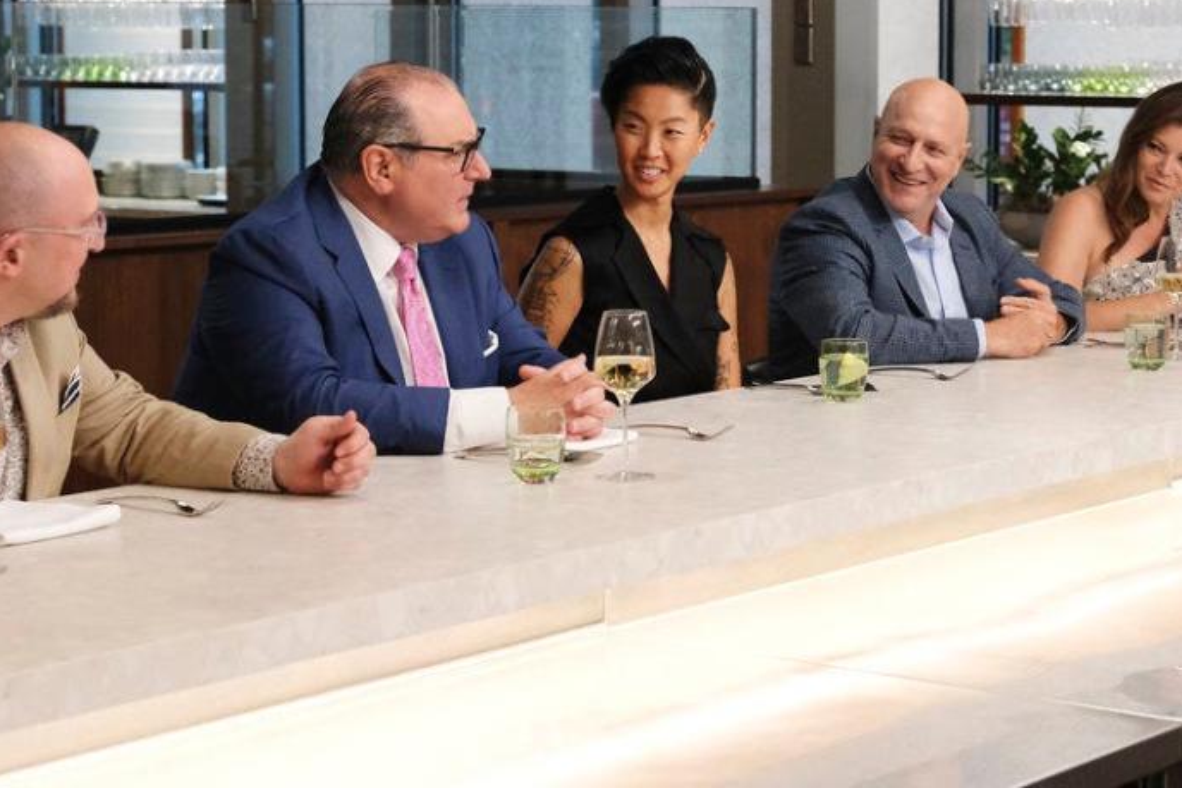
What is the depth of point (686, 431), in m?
3.371
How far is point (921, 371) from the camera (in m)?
4.129
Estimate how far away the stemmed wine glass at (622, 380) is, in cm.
320.4
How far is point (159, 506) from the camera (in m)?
2.801
